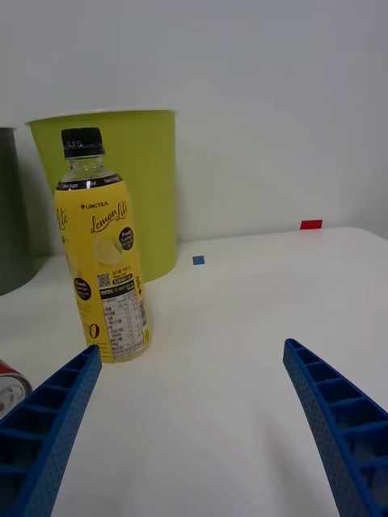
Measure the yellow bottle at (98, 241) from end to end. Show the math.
Physical size ≈ 20.3 cm
Edge pixels: (81, 128), (117, 361)
Size in the image = √((117 - 81)² + (361 - 128)²) = 236 px
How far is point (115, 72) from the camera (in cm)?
50.5
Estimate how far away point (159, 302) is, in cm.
40.6
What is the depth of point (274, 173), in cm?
59.7
